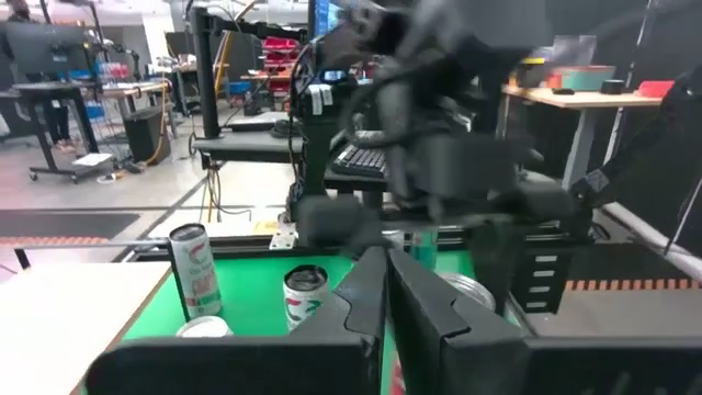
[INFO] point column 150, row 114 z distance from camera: 404 cm
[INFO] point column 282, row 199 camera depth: 309 cm
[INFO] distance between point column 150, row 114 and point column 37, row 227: 179 cm
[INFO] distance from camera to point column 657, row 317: 175 cm
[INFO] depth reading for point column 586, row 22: 257 cm
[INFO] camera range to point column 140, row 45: 477 cm
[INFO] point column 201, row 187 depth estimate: 346 cm
